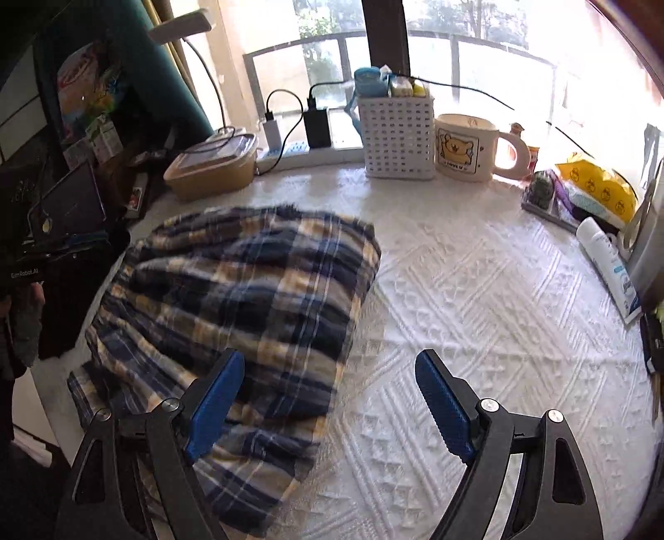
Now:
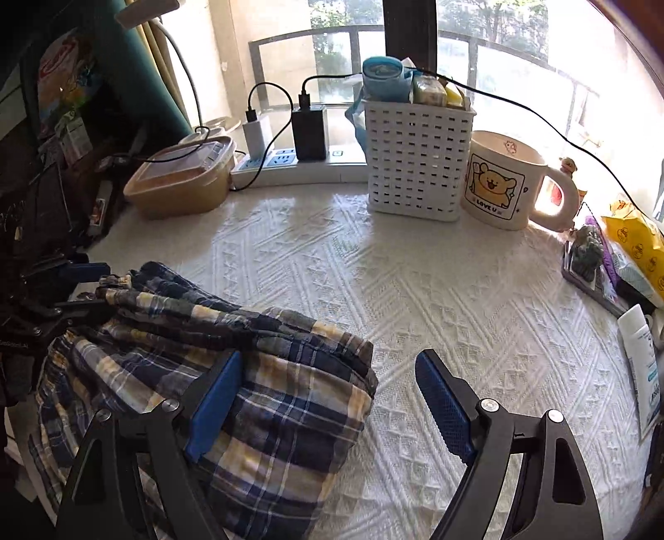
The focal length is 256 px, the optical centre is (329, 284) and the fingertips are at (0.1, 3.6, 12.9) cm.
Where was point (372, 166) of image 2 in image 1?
[366, 144]
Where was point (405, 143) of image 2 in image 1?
[388, 124]
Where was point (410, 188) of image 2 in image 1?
[395, 157]
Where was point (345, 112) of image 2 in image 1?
[344, 109]
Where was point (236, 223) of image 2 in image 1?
[265, 194]
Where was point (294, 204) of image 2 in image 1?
[310, 178]
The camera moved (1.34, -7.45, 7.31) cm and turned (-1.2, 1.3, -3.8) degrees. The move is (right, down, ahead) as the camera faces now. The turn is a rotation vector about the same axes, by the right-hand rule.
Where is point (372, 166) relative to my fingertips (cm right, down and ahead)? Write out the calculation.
In image 1: (366, 144)
Lens distortion: too large to triangulate
Depth by eye ≈ 21.5 cm
Right of the camera ≈ 4.0 cm
Down from the camera ≈ -10.9 cm
Offset = (right, down, depth) - fingertips = (4.0, -10.9, 21.5) - (0.1, 3.6, 12.9) = (3.9, -14.5, 8.6) cm
Would the fingertips close on that exact spot? no
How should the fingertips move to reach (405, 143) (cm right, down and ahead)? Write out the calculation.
In image 1: (388, 124)
Lens distortion: too large to triangulate
Depth by eye ≈ 18.6 cm
Right of the camera ≈ 6.5 cm
Down from the camera ≈ -12.0 cm
Offset = (right, down, depth) - fingertips = (6.5, -12.0, 18.6) - (0.1, 3.6, 12.9) = (6.4, -15.6, 5.7) cm
Would the fingertips close on that exact spot? no
